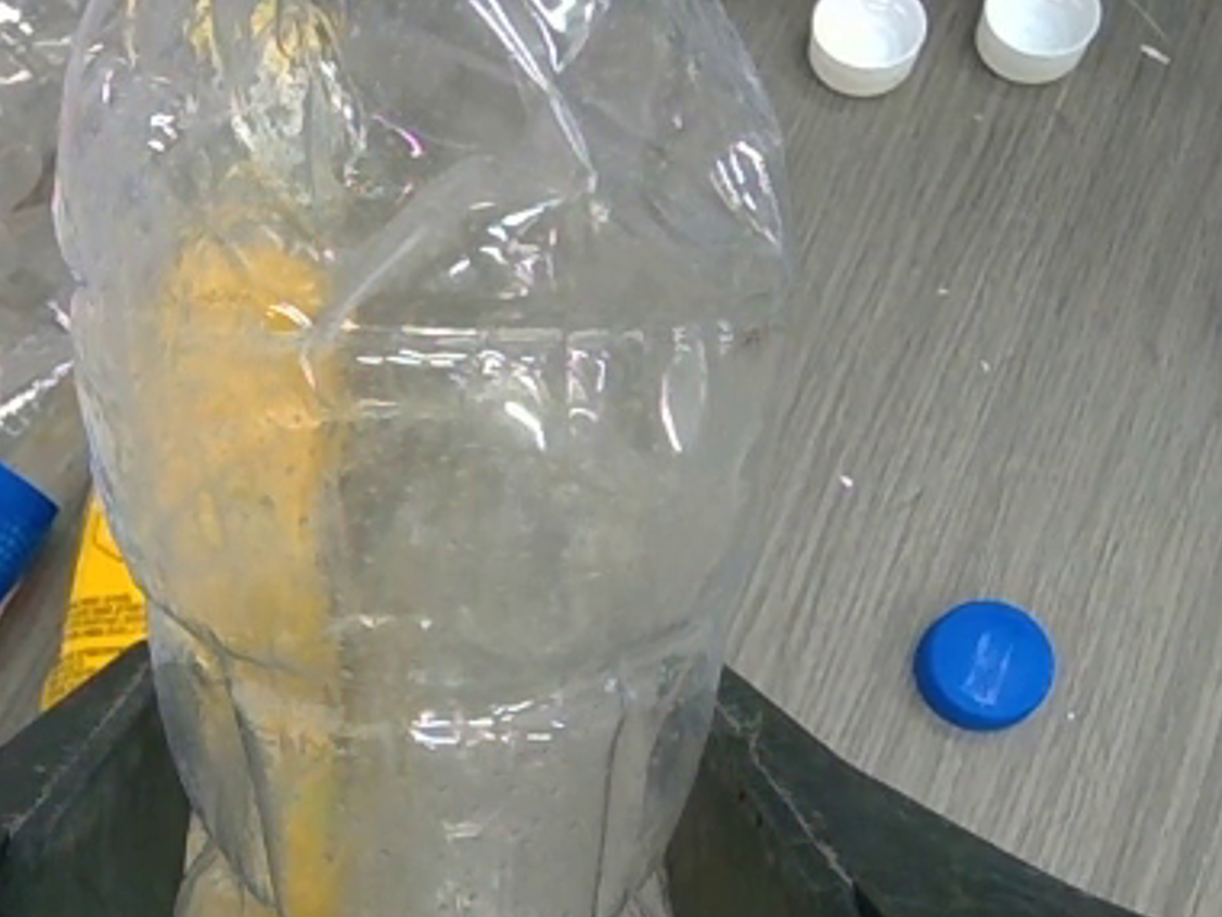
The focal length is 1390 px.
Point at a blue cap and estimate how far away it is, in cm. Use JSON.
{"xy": [988, 664], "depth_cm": 32.5}
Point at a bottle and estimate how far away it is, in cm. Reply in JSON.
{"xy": [419, 213], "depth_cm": 9.1}
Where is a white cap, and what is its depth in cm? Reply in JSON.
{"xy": [866, 17], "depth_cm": 38.7}
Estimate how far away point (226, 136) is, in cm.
9.3
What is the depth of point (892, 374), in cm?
36.5
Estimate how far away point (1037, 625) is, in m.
0.339
